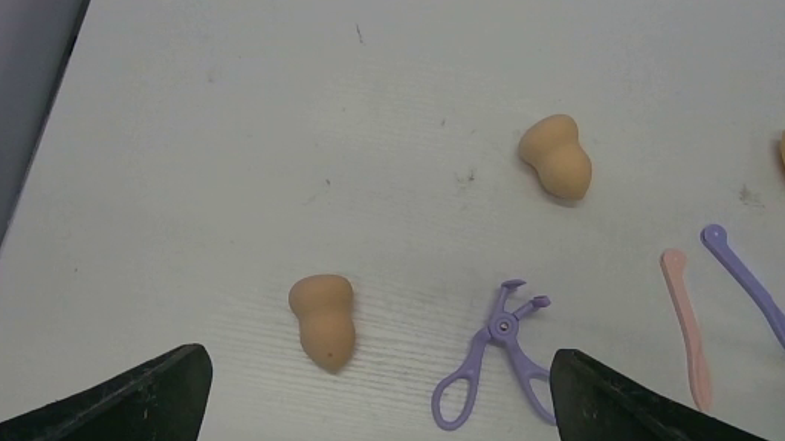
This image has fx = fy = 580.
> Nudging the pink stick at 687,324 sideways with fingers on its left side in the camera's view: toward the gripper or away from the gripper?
Away from the gripper
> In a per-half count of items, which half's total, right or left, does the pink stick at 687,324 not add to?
Left
